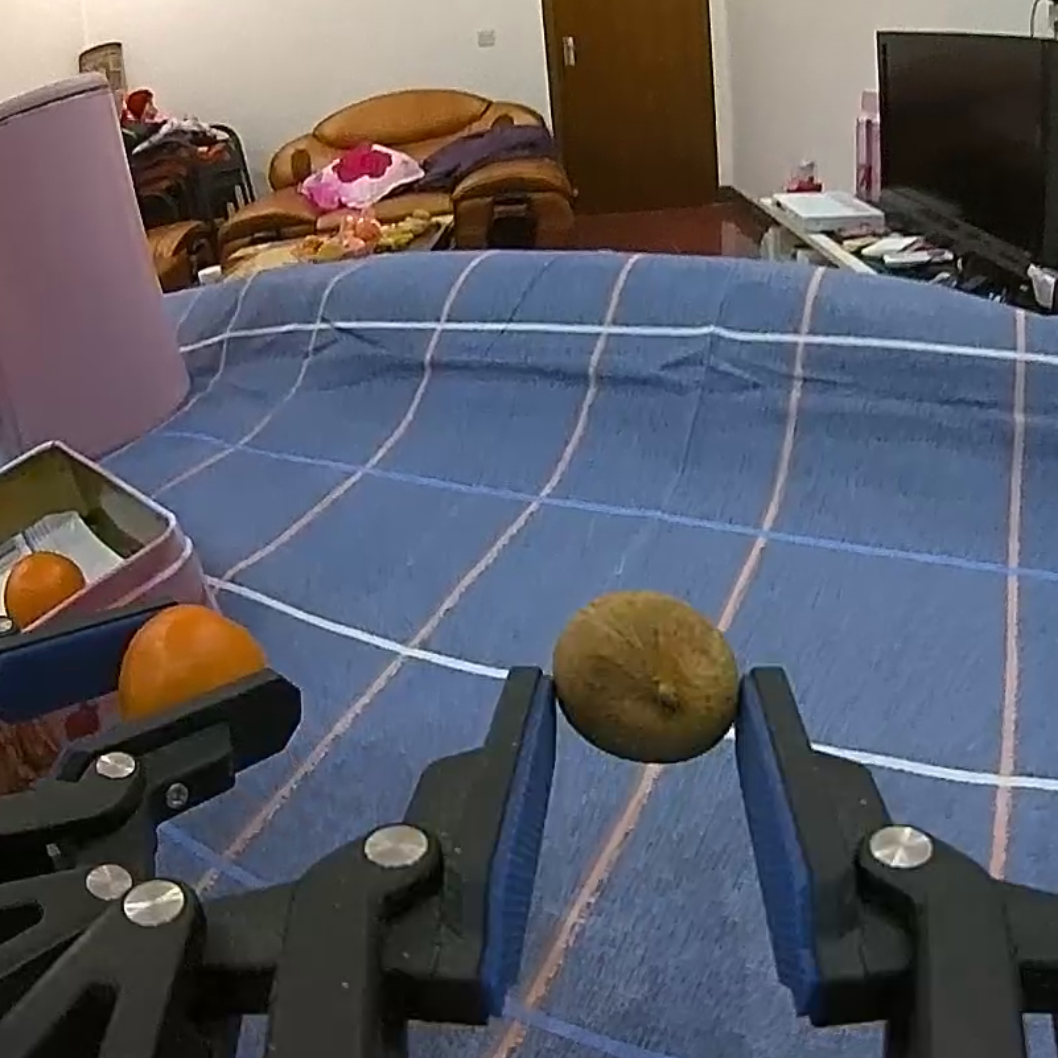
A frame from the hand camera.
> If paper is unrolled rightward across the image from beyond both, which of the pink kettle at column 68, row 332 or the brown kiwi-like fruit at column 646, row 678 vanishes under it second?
The brown kiwi-like fruit
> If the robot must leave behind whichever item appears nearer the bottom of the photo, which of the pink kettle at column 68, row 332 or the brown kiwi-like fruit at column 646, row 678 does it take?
The pink kettle
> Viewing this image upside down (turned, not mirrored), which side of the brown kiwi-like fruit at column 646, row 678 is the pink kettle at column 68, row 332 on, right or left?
Right
